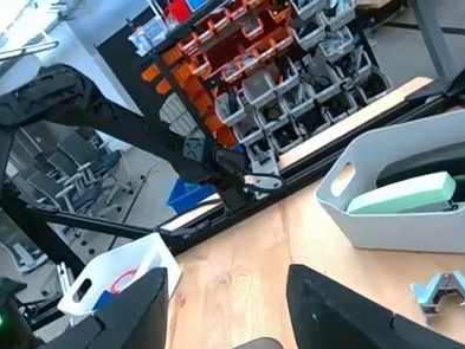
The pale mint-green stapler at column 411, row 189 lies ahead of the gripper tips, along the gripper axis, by 28.5 cm.
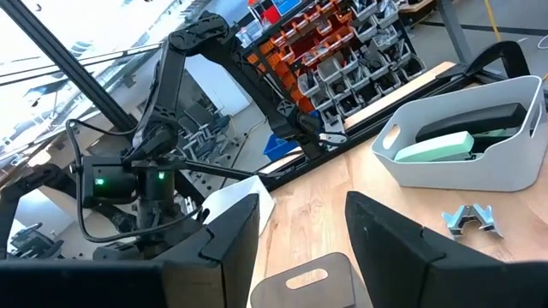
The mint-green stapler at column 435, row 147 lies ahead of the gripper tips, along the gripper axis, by 28.4 cm.
